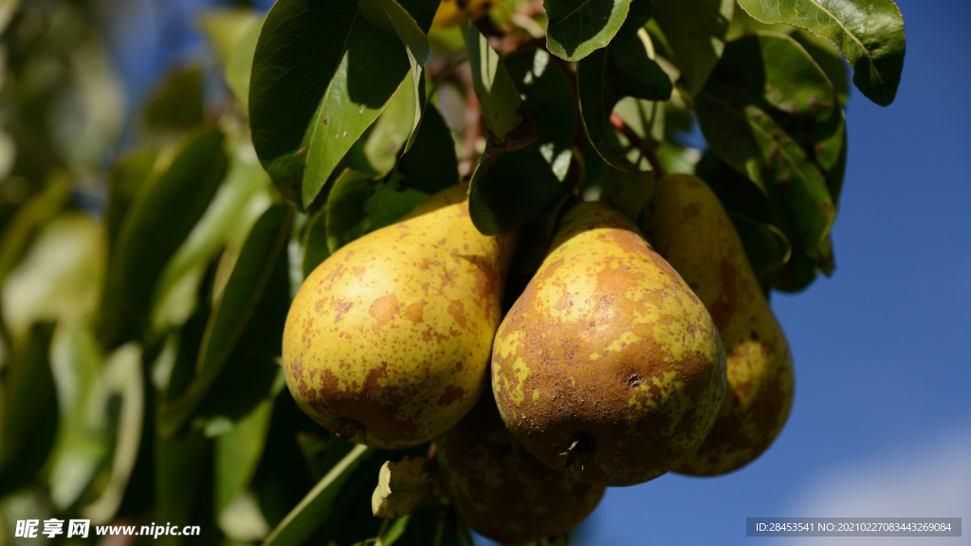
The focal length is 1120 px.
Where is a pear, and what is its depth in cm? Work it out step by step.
Location: (734, 318)
Edges: (687, 174), (760, 452)
Apparent size = √((760 − 687)² + (452 − 174)²) = 287 px
Real size ≈ 8.0 cm
Distance from the camera = focal length × real size ÷ apparent size = 1120 × 8.0 ÷ 287 = 31.2 cm
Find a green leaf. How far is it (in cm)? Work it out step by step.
Location: (779, 140)
Edges: (746, 37), (824, 272)
Apparent size = √((824 − 746)² + (272 − 37)²) = 248 px
Real size ≈ 7.5 cm
Distance from the camera = focal length × real size ÷ apparent size = 1120 × 7.5 ÷ 248 = 33.9 cm
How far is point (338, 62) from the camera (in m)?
0.307
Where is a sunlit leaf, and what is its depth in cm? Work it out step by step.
Location: (235, 313)
Edges: (173, 433), (287, 208)
Apparent size = √((287 − 173)² + (433 − 208)²) = 252 px
Real size ≈ 8.3 cm
Distance from the camera = focal length × real size ÷ apparent size = 1120 × 8.3 ÷ 252 = 36.9 cm
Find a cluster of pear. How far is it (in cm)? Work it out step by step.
Location: (547, 357)
Edges: (283, 354), (787, 354)
Apparent size = 787 − 283 = 504 px
Real size ≈ 12.7 cm
Distance from the camera = focal length × real size ÷ apparent size = 1120 × 12.7 ÷ 504 = 28.2 cm
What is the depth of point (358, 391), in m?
0.276
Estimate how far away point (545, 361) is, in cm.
26.9
